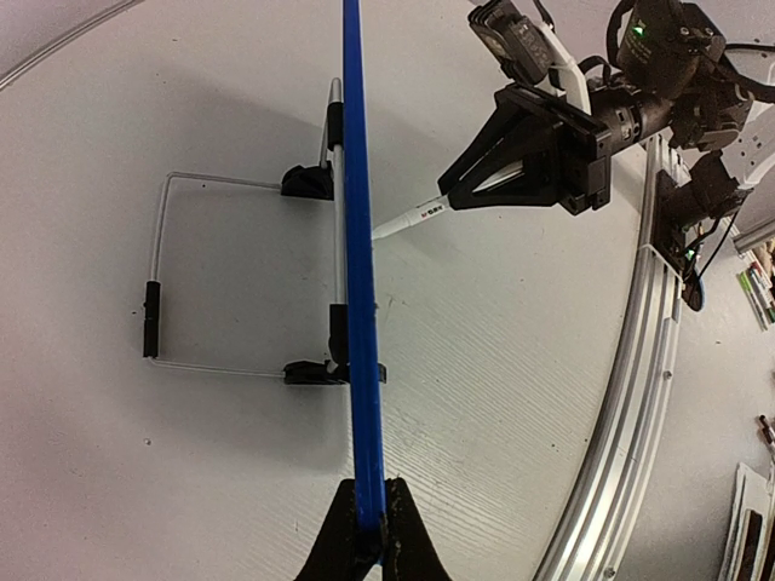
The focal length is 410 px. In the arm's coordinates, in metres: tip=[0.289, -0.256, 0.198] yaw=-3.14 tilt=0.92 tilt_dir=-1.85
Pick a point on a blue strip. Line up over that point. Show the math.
Blue strip: at (365, 374)
Going straight down, the gripper lands at: (284, 467)
Gap right in the image ≈ -0.011 m, after correcting for the viewing angle (in raw pixels, the point is right of the landing spot)
Gap up in the image ≈ 0.025 m
Image right, in the arm's axes = (cos(yaw), sin(yaw)) = (cos(-3.14), sin(-3.14)) = (-1.000, -0.002)
Image up, in the arm's axes = (-sin(yaw), cos(yaw)) = (0.002, -1.000)
Move = gap right · image right + gap up · image up = -0.011 · (-1.000, -0.002) + 0.025 · (0.002, -1.000) = (0.011, -0.025) m
Goal = tip + move = (0.289, -0.256) + (0.011, -0.025) = (0.300, -0.281) m
Distance to move = √(0.011² + (-0.025)²) = 0.027 m
Already lined up (within 0.02 m)? 0.027 ≥ 0.02, so no
